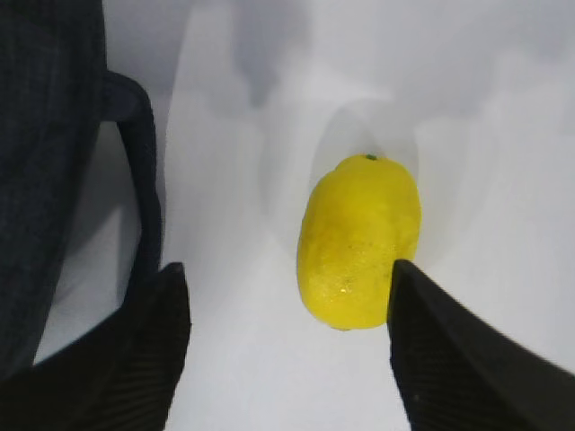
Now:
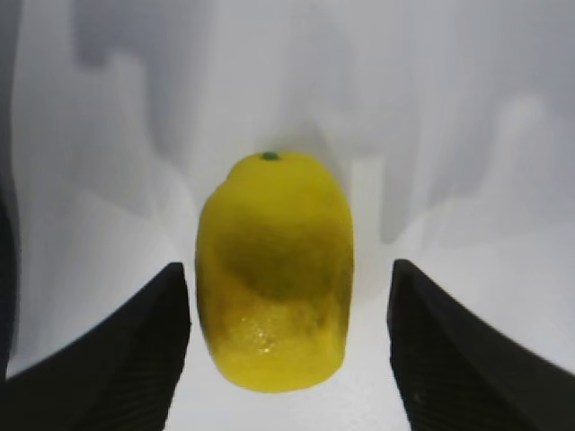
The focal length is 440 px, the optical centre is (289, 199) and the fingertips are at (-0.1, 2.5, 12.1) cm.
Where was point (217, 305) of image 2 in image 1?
[317, 248]
